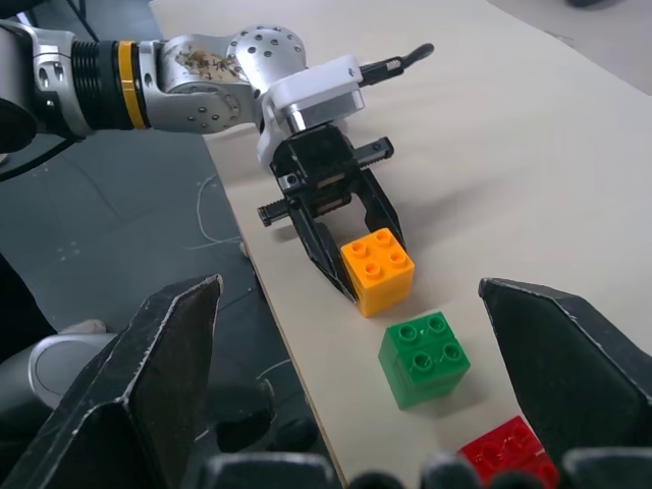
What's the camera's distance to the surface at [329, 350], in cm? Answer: 22.5
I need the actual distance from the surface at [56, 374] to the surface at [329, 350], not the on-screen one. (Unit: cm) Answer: 25.8
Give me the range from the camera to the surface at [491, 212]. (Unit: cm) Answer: 27.7
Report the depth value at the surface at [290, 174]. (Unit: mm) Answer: 236
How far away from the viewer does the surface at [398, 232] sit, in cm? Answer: 23.6
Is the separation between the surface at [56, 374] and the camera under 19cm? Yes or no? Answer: no
